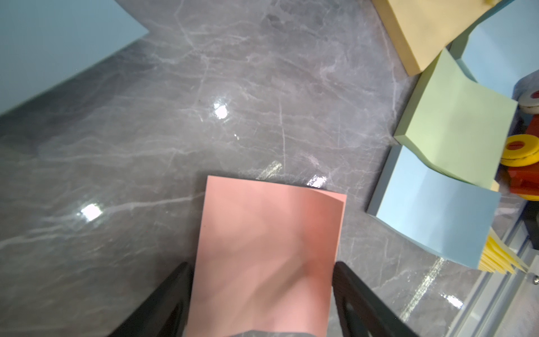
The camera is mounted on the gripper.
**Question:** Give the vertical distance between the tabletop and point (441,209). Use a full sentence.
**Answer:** Measured up from the tabletop, point (441,209) is at 0.016 meters.

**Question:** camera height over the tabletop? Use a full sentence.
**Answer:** The lens's height over the tabletop is 0.103 meters.

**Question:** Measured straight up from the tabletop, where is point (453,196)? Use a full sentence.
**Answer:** Point (453,196) is 0.018 meters above the tabletop.

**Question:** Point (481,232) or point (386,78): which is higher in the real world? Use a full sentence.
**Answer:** Of point (481,232) and point (386,78), point (481,232) is higher.

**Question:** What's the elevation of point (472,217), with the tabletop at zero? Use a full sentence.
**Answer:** Relative to the tabletop, the height of point (472,217) is 0.028 meters.

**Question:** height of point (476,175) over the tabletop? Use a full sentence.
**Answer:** Measured up from the tabletop, point (476,175) is at 0.023 meters.

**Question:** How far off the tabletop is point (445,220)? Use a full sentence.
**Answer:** Measured up from the tabletop, point (445,220) is at 0.018 meters.

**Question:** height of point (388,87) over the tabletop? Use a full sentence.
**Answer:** Point (388,87) is 0.000 meters above the tabletop.

